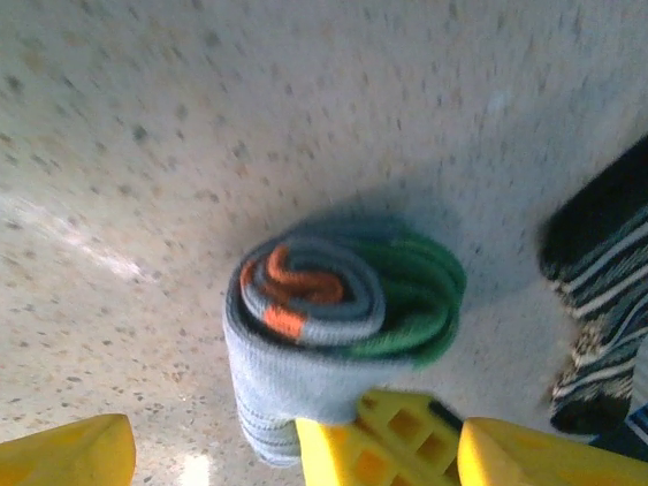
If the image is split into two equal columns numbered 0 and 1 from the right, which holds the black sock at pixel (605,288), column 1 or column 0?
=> column 0
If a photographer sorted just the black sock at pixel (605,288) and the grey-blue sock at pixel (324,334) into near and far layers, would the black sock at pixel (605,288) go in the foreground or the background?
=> the background
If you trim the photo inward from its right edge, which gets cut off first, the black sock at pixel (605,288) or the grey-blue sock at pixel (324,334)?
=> the black sock
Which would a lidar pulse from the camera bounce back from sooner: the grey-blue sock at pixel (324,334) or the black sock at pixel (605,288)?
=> the grey-blue sock
